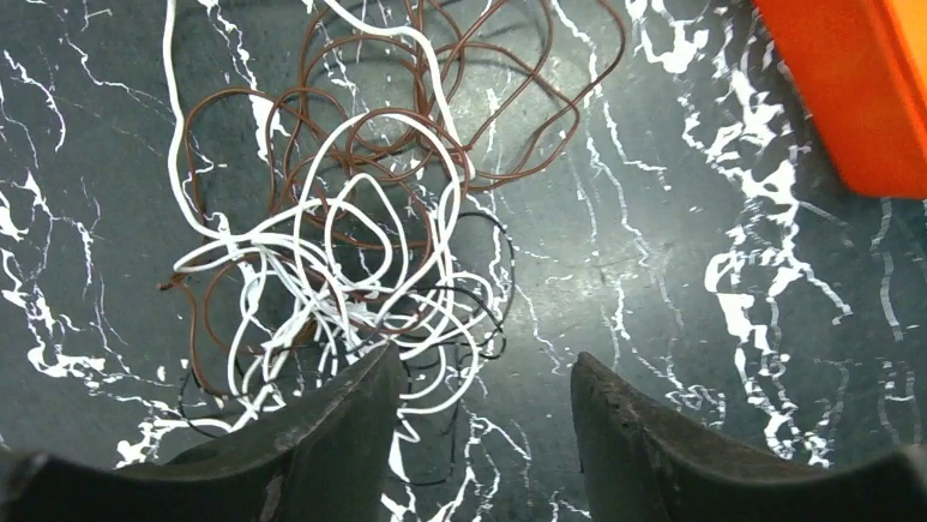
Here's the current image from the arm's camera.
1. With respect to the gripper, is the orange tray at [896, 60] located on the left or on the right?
right
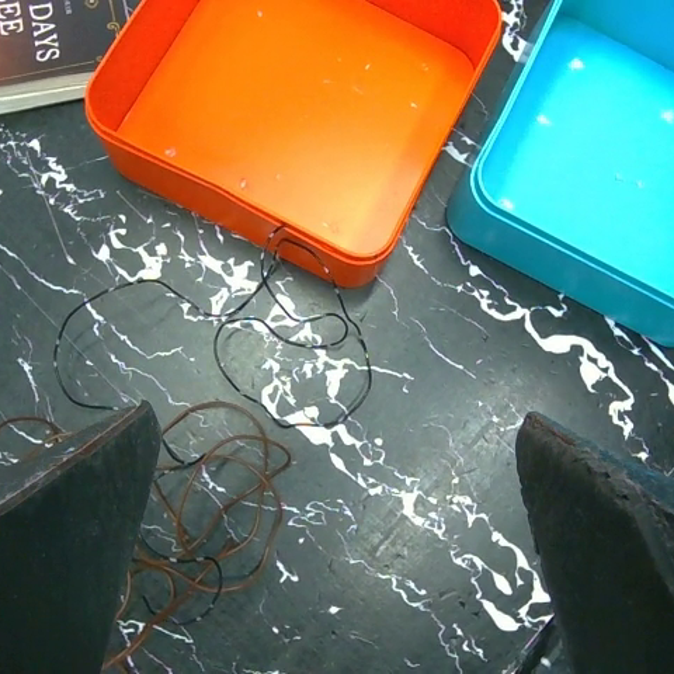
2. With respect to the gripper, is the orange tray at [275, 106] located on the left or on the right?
left
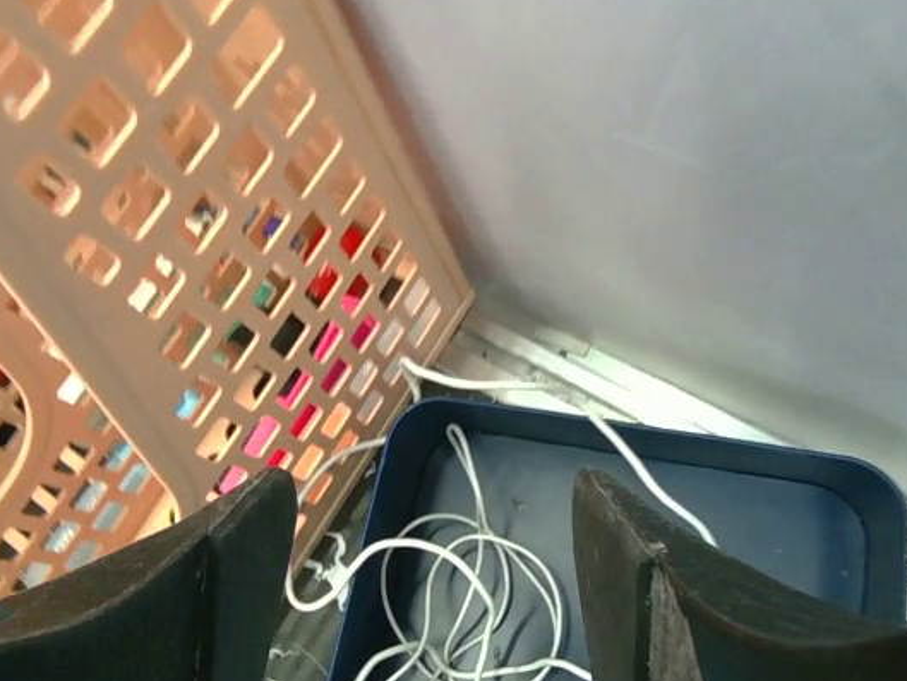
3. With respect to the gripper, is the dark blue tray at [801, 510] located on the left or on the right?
right
